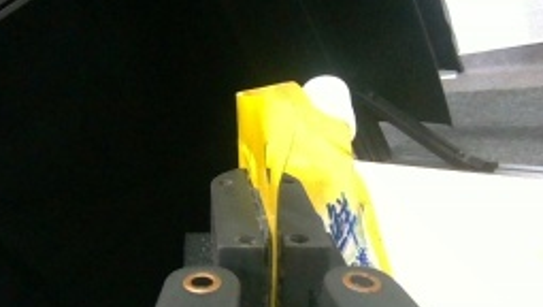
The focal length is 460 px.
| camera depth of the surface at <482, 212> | 40 centimetres |
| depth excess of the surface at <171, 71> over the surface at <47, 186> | 17 centimetres |
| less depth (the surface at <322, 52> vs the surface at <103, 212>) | the surface at <103, 212> |
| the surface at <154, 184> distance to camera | 122 centimetres |
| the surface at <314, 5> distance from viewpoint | 128 centimetres |
